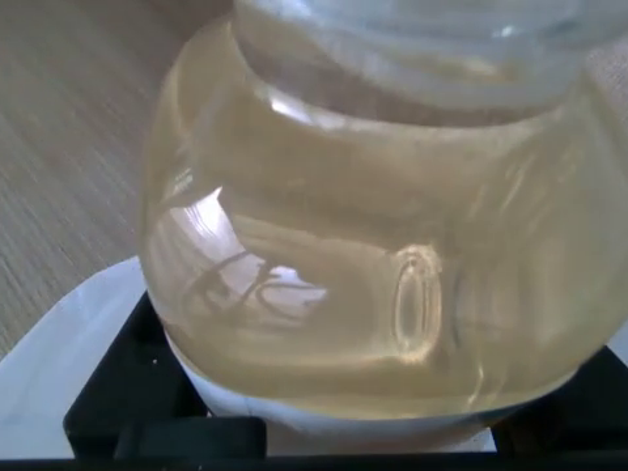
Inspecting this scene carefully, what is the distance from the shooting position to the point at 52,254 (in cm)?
22.2

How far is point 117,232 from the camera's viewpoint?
0.236 m

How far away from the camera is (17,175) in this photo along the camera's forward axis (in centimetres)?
24.2

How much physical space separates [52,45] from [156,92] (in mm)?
89

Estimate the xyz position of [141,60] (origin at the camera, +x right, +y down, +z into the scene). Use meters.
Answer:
(-0.128, -0.129, 0.306)

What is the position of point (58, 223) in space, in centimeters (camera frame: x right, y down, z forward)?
(-14.5, -0.7, 23.2)

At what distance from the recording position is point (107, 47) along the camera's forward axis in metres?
0.307

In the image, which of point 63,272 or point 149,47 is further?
point 149,47

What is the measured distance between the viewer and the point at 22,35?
0.979ft

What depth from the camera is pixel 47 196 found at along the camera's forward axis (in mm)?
239

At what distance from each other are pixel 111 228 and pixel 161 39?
0.170m

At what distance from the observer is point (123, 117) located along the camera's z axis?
277 millimetres

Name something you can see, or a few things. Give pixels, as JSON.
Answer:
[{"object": "bottle", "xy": [387, 262]}]

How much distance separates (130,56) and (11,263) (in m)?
0.175

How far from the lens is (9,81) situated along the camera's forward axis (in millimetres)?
275

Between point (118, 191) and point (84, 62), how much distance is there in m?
0.120
